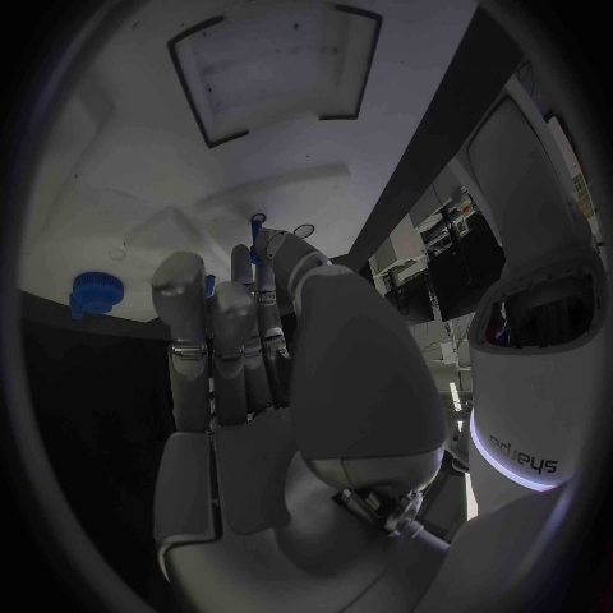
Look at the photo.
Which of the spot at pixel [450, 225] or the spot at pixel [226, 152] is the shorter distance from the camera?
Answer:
The spot at pixel [226, 152] sits closer.
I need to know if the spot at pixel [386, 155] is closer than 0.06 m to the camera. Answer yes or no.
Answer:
No
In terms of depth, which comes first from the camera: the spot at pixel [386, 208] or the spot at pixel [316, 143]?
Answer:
The spot at pixel [316, 143] is closer to the camera.
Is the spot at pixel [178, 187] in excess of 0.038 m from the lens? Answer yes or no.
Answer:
Yes
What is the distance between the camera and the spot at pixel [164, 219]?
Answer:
Around 0.089 m.
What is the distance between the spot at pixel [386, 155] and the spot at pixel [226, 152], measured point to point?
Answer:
They're about 0.111 m apart.
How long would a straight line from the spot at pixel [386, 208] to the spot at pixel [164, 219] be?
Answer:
That's roughly 0.218 m.
